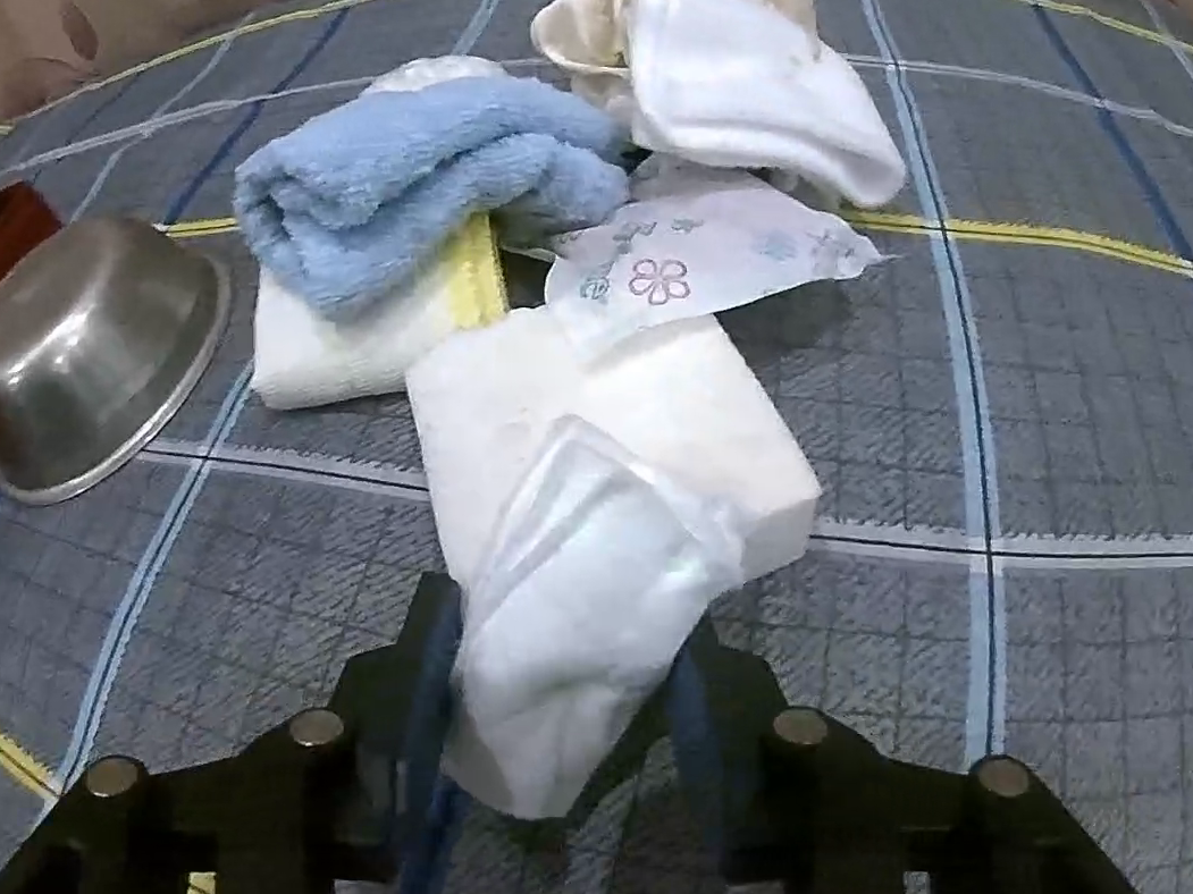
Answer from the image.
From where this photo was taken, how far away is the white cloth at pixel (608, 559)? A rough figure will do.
9 centimeters.
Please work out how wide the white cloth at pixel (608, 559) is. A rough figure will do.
3 centimeters.
